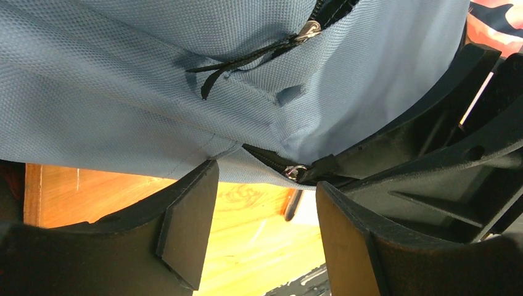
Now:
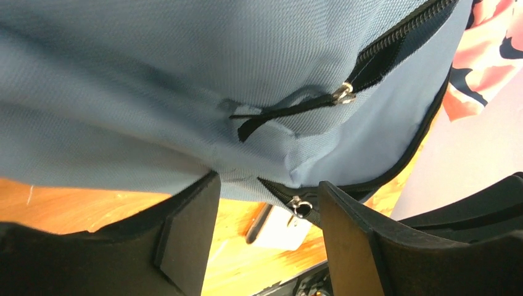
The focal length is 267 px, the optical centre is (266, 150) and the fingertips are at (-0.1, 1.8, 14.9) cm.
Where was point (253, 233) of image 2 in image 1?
[291, 210]
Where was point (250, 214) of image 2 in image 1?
[285, 191]
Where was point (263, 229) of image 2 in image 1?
[299, 206]
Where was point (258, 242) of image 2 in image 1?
[297, 218]
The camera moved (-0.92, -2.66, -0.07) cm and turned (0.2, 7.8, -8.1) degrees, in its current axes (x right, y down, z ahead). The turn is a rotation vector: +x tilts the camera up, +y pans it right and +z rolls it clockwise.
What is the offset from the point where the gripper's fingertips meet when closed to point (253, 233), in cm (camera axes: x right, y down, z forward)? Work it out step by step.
In image 1: (291, 210)
Lens distortion: small
Without the rotation = (291, 210) rotated by (-0.2, -7.8, 8.1) degrees = (246, 211)
Shift in y = 211 - 233 = -22 px
Pixels from centre = 211 - 150 = 61 px
Depth = (focal length × move down - pixels from centre × move ahead) / shift = (267 × (-2.66) - 61 × (-0.07)) / (-22) = (-710.22 - (-4.27)) / (-22) = -705.95 / (-22) = 32.1 cm
Right of the camera = (x - centre x) × depth / focal length = (253 - 266) × 32.1 / 267 = -1.6 cm
Down from the camera = (y - centre y) × depth / focal length = (233 - 150) × 32.1 / 267 = 10.0 cm
Offset = (right, down, depth) - fingertips = (-1.6, 10.0, 32.1) - (-0.1, 1.8, 14.9) = (-1.5, 8.2, 17.2) cm
Between the fingers? no
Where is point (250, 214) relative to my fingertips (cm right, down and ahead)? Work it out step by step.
In image 1: (285, 191)
Lens distortion: small
Without the rotation = (285, 191) rotated by (-0.2, -7.8, 8.1) degrees = (243, 192)
Shift in y = 192 - 214 = -22 px
Pixels from centre = 192 - 150 = 42 px
Depth = (focal length × move down - pixels from centre × move ahead) / shift = (267 × (-2.66) - 42 × (-0.07)) / (-22) = (-710.22 - (-2.94)) / (-22) = -707.28 / (-22) = 32.1 cm
Right of the camera = (x - centre x) × depth / focal length = (250 - 266) × 32.1 / 267 = -1.9 cm
Down from the camera = (y - centre y) × depth / focal length = (214 - 150) × 32.1 / 267 = 7.7 cm
Offset = (right, down, depth) - fingertips = (-1.9, 7.7, 32.1) - (-0.1, 1.8, 14.9) = (-1.8, 5.9, 17.2) cm
Between the fingers? no
